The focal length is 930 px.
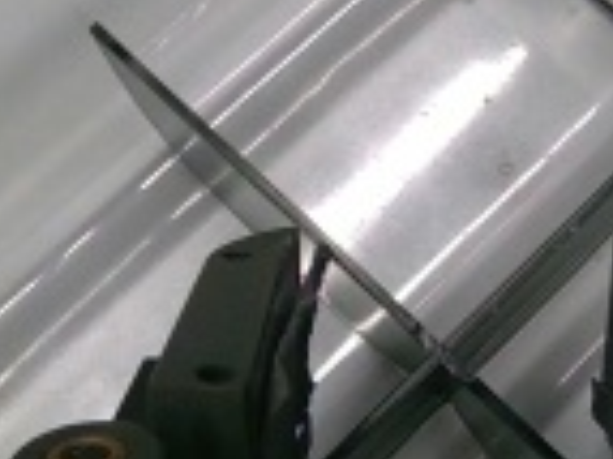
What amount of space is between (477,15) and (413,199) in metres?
0.03

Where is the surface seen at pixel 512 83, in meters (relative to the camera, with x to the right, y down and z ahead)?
(0.030, -0.021, 0.134)

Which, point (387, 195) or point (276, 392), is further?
point (387, 195)

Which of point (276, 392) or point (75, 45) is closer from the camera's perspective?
point (276, 392)

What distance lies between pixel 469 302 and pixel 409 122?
0.03m

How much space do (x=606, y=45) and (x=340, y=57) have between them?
3.9 centimetres

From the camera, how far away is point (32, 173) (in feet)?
0.47

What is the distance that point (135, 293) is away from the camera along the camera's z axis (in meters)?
0.13

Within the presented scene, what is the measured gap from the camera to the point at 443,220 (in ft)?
0.42

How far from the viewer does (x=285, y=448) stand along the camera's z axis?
7.5 centimetres

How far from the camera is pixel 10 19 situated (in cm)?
15.4

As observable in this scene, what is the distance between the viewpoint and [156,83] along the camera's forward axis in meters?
0.12

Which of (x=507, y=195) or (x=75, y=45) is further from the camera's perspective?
(x=75, y=45)

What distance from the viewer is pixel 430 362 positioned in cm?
9.8

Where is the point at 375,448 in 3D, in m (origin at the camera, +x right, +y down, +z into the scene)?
(0.008, 0.024, 0.102)

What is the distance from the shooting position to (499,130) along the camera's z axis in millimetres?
131

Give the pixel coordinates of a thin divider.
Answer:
[237,199]
